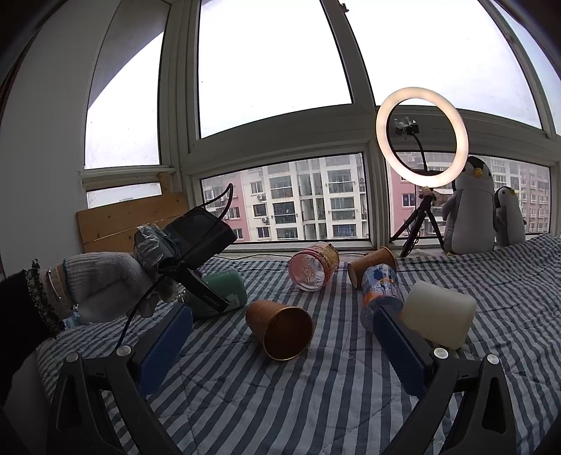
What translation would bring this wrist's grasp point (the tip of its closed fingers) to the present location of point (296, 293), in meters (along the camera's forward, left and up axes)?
(0.302, -0.029, -0.065)

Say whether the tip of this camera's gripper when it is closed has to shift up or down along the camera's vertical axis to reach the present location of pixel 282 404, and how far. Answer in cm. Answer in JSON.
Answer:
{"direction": "down", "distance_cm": 13.3}

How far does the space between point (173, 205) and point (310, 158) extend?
532 millimetres

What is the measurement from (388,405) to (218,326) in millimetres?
289

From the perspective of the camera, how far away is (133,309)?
0.225 metres

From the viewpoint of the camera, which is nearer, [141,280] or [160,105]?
[141,280]

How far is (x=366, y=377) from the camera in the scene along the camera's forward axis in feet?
0.651

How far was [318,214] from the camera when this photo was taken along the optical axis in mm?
727

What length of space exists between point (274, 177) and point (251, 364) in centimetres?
62.8

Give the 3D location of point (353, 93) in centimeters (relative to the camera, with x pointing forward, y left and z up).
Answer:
(51.6, -21.9, 45.5)

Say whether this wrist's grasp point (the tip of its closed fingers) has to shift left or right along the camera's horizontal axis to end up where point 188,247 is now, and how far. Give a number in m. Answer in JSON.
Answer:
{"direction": "left", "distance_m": 0.117}

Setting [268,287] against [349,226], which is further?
[349,226]

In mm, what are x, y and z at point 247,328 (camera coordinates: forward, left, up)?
(332, 56, -140)

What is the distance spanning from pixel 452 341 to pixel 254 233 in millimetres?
744

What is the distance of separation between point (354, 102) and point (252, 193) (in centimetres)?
48.5

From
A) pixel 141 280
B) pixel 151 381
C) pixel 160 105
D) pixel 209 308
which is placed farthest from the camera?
pixel 160 105

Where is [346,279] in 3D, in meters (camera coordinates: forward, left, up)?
(0.460, -0.145, -0.081)

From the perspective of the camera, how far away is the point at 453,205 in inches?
18.91

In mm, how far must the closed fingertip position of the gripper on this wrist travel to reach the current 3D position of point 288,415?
141

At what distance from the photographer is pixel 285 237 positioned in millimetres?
795

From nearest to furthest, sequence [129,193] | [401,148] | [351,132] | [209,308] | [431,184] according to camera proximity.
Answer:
[209,308]
[431,184]
[401,148]
[351,132]
[129,193]

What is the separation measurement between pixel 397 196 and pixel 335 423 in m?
0.639

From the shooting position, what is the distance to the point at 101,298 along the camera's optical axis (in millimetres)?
183

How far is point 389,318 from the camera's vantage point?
88 mm

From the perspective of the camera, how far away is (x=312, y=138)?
599 millimetres

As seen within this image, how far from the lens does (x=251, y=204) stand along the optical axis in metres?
0.802

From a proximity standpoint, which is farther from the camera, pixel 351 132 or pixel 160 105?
pixel 160 105
